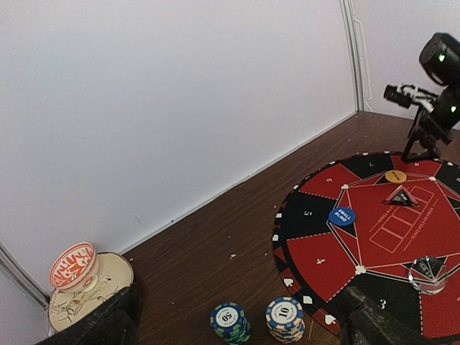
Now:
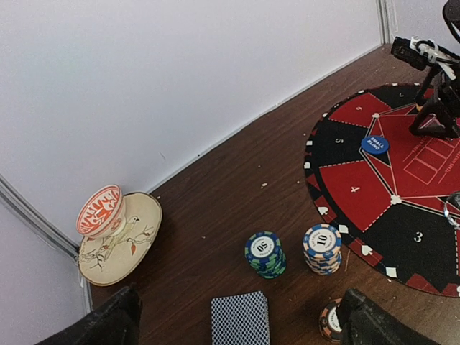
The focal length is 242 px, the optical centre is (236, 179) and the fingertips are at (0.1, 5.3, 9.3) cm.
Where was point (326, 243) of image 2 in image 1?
[288, 315]
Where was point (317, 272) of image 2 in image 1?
[280, 341]
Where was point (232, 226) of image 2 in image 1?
[200, 294]
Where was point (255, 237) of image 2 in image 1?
[220, 307]
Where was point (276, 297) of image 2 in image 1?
out of view
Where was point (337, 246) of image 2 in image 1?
[298, 318]
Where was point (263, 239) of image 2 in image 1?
[228, 310]
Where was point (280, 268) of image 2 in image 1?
[245, 336]
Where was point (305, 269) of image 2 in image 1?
[269, 338]
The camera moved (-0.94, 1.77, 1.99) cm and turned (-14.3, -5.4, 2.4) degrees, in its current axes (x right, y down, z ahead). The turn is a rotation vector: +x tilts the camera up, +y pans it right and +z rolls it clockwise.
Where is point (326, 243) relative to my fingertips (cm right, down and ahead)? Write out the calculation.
Match in image 1: (288, 315)
Lens distortion: noticeable, but triangulation still works here
Without the rotation = (288, 315) rotated by (14.3, 5.4, -2.4) degrees = (310, 244)
Disparity in x = 310 − 326 = -16 px
Pixels from centre = 310 − 236 = 74 px
Depth = (focal length × move right − pixels from centre × move ahead) ÷ disparity = (242 × (-0.94) − 74 × 1.99) ÷ (-16) = (-227.48 − 147.26) ÷ (-16) = -374.74 ÷ (-16) = 23.4 cm
Right of the camera ≈ 9.4 cm
Down from the camera ≈ 6.6 cm
From the fingertips = (right, down, depth) − fingertips = (9.4, 6.6, 23.4) − (0.1, 5.3, 9.3) = (9.3, 1.3, 14.1) cm
If I closed now, would that point be between the fingertips? no
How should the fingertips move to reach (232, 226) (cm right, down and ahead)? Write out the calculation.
Match in image 1: (200, 294)
Lens distortion: too large to triangulate
Depth ≈ 35.4 cm
Right of the camera = (x − centre x) × depth ÷ focal length = (232 − 236) × 35.4 ÷ 242 = -0.6 cm
Down from the camera = (y − centre y) × depth ÷ focal length = (226 − 179) × 35.4 ÷ 242 = 6.9 cm
From the fingertips = (right, down, depth) − fingertips = (-0.6, 6.9, 35.4) − (0.1, 5.3, 9.3) = (-0.7, 1.6, 26.1) cm
If I closed now, would that point be between the fingertips? no
